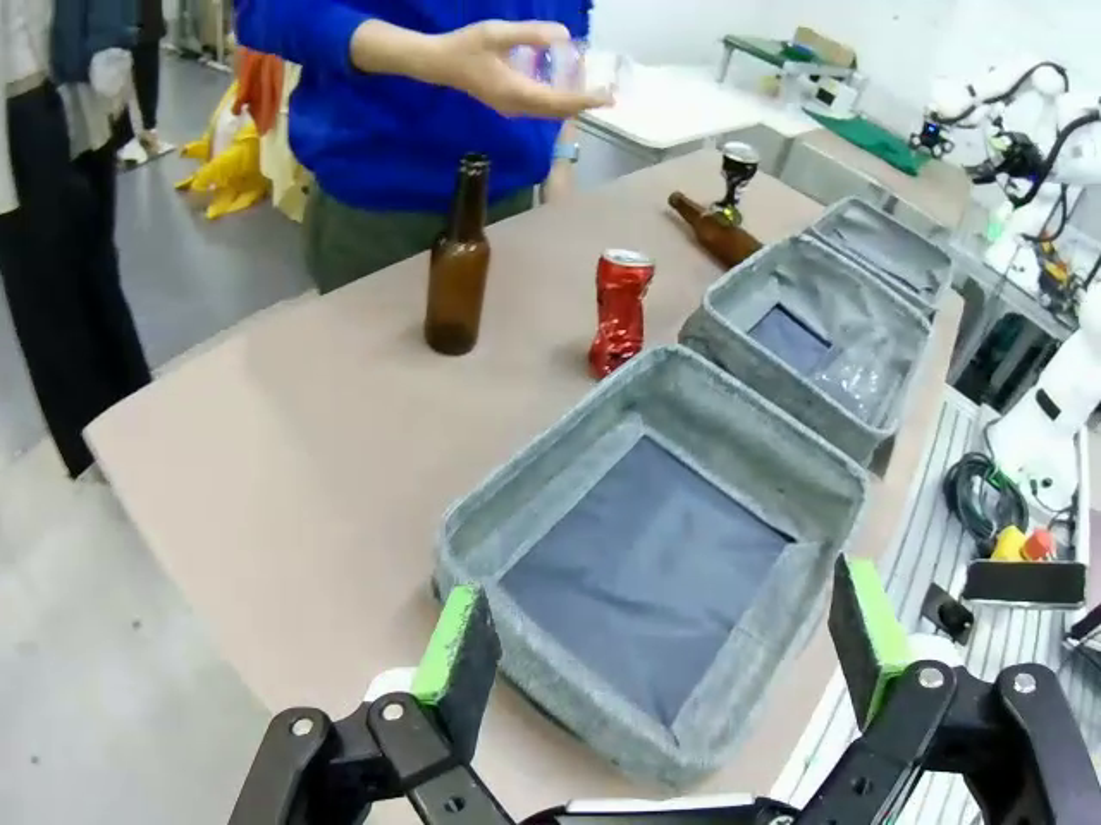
### The upright brown bottle at (460, 258): how wide?
[1] 23 millimeters
[2] 50 millimeters
[3] 107 millimeters
[2] 50 millimeters

### Out of the red can at (620, 311) and the tan table at (258, 447), which one is the farther away?
[1] the red can
[2] the tan table
[1] the red can

### What is the distance between the camera and the upright brown bottle at (460, 258)?
[1] 517 millimeters
[2] 109 millimeters
[3] 308 millimeters
[4] 183 millimeters
[1] 517 millimeters

